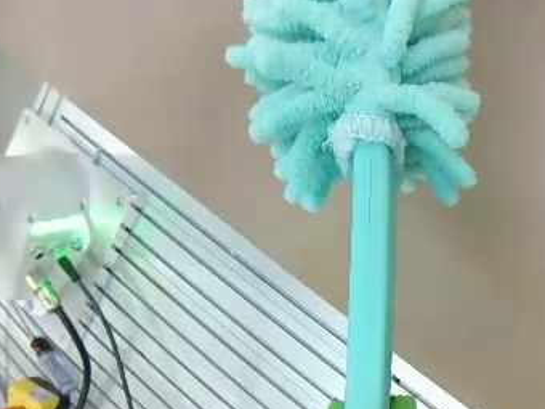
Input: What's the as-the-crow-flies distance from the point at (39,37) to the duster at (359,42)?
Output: ~23.0 inches
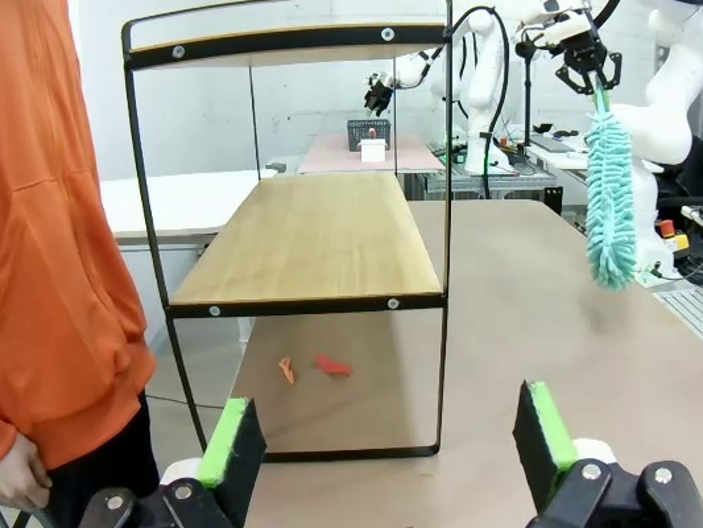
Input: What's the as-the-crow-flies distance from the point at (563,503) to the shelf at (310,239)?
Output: ~14.5 inches
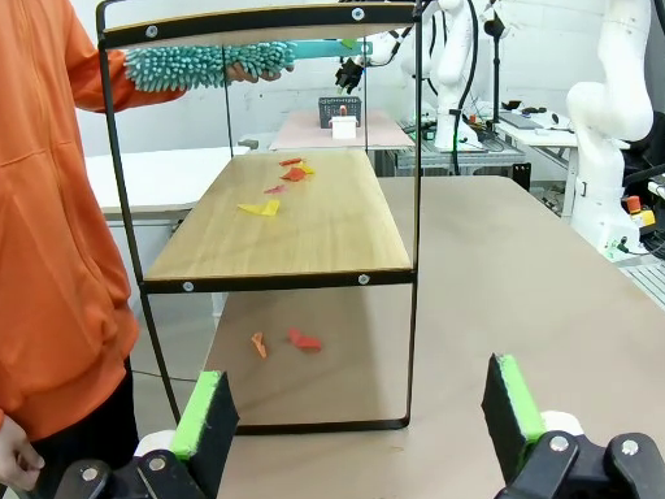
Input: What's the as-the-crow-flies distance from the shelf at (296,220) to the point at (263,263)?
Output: ~3.5 inches
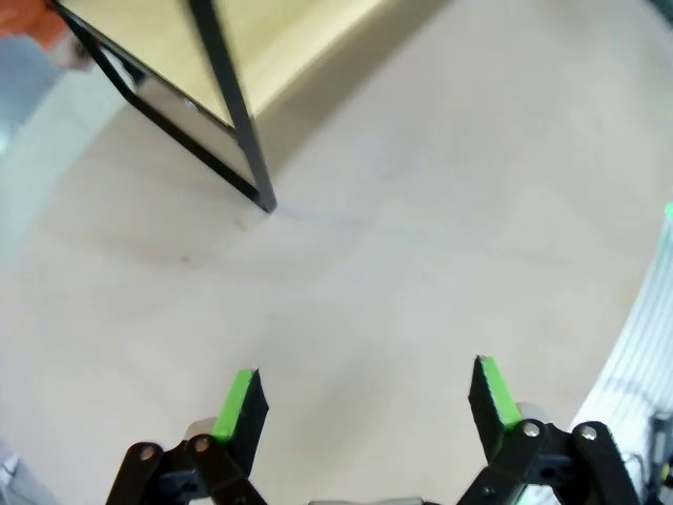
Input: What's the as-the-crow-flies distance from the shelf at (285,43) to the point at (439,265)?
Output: ~9.4 inches
